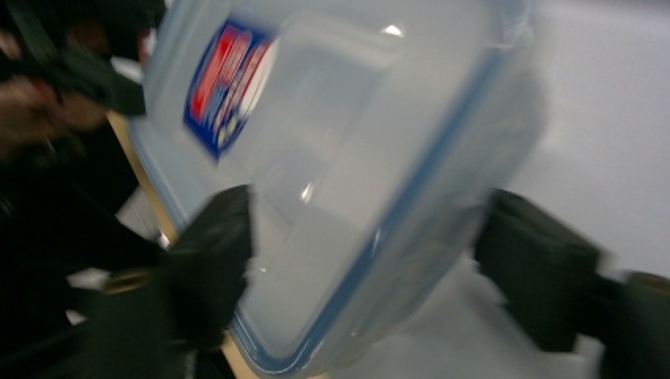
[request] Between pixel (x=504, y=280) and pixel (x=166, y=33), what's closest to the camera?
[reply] Pixel (x=504, y=280).
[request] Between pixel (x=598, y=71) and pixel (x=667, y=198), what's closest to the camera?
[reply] Pixel (x=667, y=198).
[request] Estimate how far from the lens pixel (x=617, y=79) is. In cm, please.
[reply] 13.6 centimetres.
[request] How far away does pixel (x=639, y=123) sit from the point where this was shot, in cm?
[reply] 12.7 centimetres.
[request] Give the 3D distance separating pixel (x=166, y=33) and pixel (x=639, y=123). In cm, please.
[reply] 25.4 centimetres.
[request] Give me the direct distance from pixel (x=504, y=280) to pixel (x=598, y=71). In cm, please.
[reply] 11.7 centimetres.
